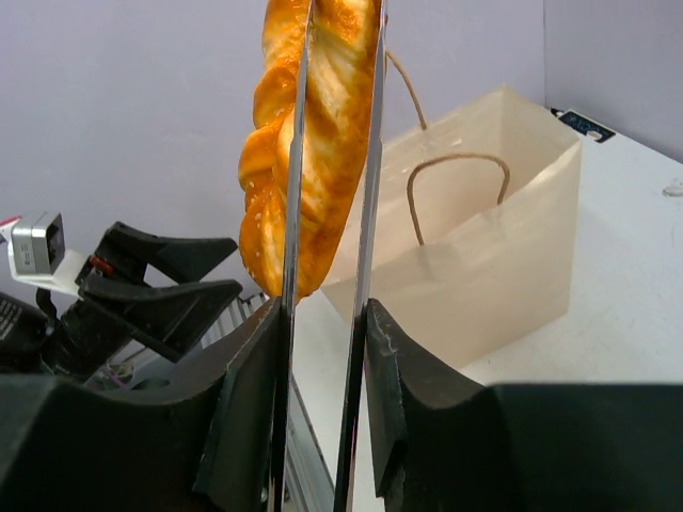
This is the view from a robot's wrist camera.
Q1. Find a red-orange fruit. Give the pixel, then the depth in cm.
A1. not in this picture

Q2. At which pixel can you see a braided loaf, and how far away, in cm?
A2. <320, 128>, 18.2 cm

